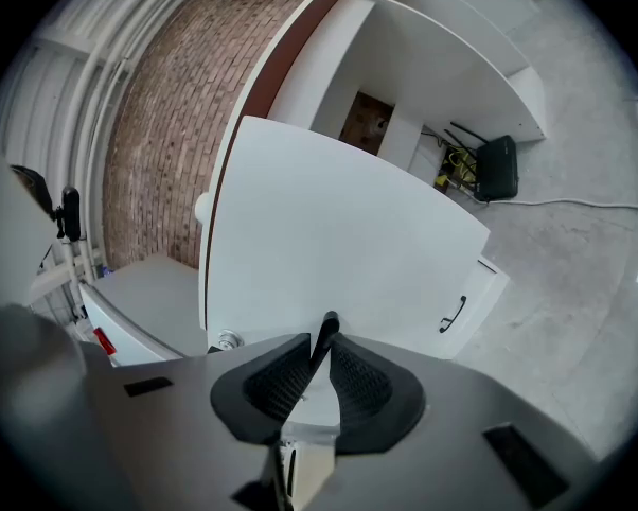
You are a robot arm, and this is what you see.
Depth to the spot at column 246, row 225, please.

roughly 9.5 cm

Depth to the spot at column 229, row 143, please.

roughly 16.9 cm

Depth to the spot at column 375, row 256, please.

roughly 10.3 cm

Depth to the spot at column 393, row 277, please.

roughly 10.7 cm

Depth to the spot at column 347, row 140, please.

roughly 64.7 cm

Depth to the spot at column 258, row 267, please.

roughly 10.0 cm

